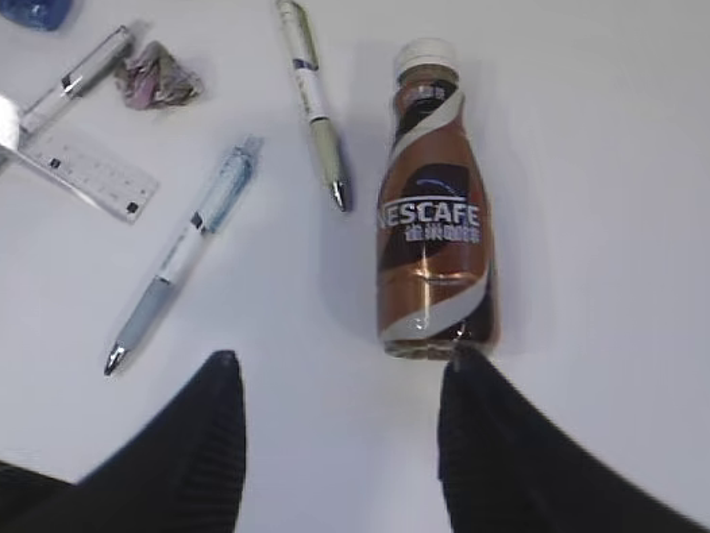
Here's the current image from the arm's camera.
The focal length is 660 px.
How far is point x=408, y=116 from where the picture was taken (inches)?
13.2 in
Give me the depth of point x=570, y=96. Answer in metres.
0.377 m
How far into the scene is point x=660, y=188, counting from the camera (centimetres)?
36.2 cm
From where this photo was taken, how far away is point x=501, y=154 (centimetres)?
37.0 cm
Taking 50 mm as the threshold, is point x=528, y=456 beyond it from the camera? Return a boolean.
true
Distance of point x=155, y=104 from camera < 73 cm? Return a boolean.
true
